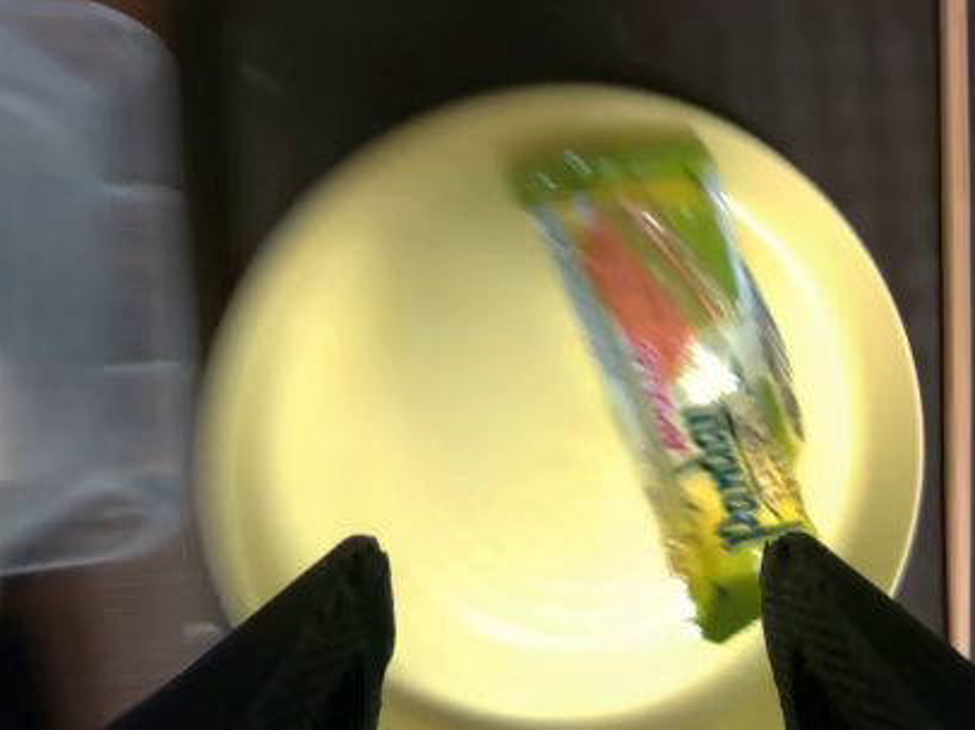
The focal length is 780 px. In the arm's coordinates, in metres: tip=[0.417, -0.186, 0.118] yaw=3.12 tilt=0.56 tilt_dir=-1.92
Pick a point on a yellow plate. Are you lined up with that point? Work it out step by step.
Yellow plate: at (407, 421)
Where the gripper would land: (479, 456)
Gap right in the picture ≈ -0.019 m
Gap up in the picture ≈ 0.010 m
Picture right, in the arm's axes = (cos(yaw), sin(yaw)) = (cos(3.12), sin(3.12)) = (-1.000, 0.022)
Picture up, in the arm's axes = (-sin(yaw), cos(yaw)) = (-0.022, -1.000)
Move = gap right × picture right + gap up × picture up = -0.019 × (-1.000, 0.022) + 0.010 × (-0.022, -1.000) = (0.019, -0.010) m
New position = tip + move = (0.417, -0.186) + (0.019, -0.010) = (0.436, -0.196) m
Distance to move = √(0.019² + (-0.010)²) = 0.021 m
Lined up (within 0.02 m)? 0.021 ≥ 0.02, so no
